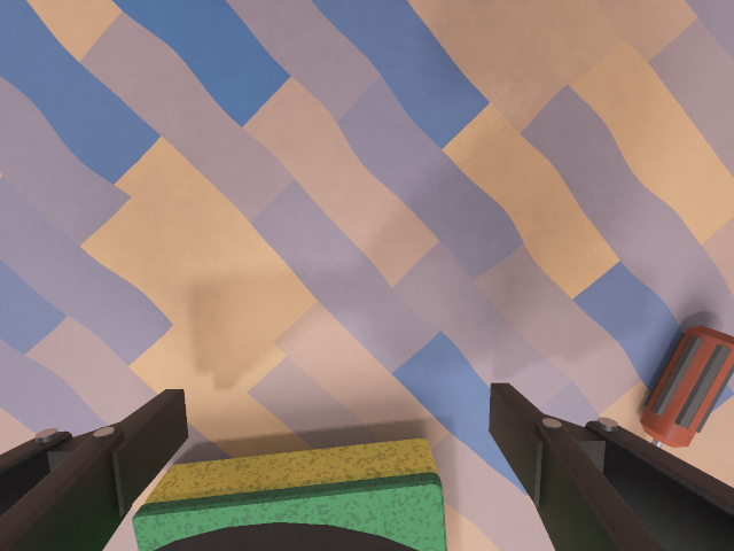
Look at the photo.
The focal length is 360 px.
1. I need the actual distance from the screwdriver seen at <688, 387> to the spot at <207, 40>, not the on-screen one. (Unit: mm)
225 millimetres.
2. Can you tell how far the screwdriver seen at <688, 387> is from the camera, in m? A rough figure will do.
0.14 metres.
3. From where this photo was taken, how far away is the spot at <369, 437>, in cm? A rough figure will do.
16 centimetres.
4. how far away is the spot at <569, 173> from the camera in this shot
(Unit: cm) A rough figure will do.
14 centimetres.
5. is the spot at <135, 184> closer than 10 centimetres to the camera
No.
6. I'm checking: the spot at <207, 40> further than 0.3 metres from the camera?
No.
